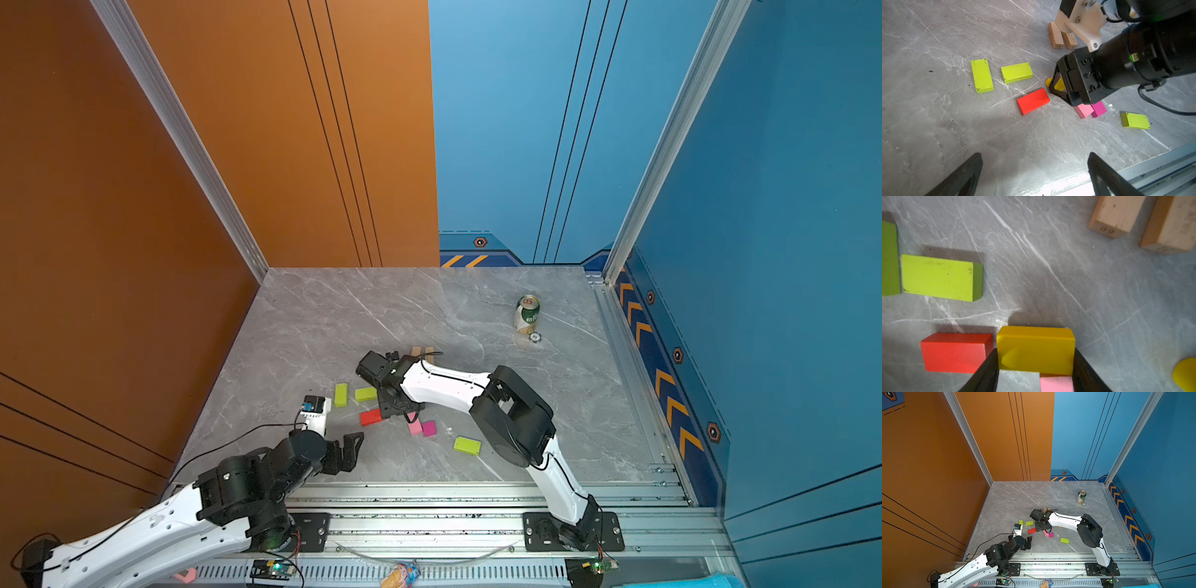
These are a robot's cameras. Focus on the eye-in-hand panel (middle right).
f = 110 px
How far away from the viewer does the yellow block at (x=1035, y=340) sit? About 0.084 meters.
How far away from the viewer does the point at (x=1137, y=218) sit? About 0.085 meters.
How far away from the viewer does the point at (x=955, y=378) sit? About 0.121 meters.
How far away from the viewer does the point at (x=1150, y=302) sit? About 0.095 meters.
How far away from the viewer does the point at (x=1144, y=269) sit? About 0.091 meters.
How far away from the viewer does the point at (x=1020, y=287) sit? About 0.100 meters.
